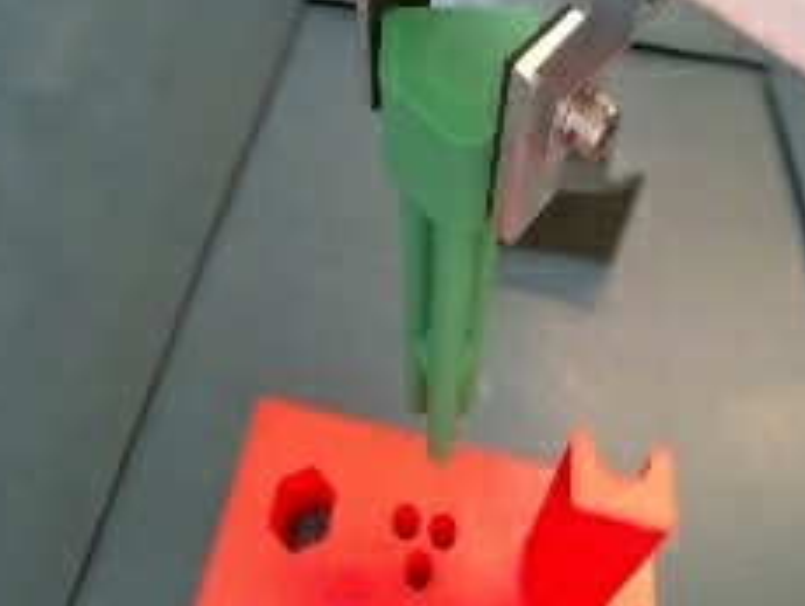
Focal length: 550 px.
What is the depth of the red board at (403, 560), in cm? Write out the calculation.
Actual span ≈ 22.9 cm
Edges: (219, 545), (652, 581)
Span in the image = √((652 − 219)² + (581 − 545)²) = 434 px
Depth = focal length × actual span ÷ span in the image = 550 × 22.9 ÷ 434 = 29.0 cm
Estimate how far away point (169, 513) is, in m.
0.346
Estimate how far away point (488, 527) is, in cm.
29.7
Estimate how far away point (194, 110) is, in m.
0.459
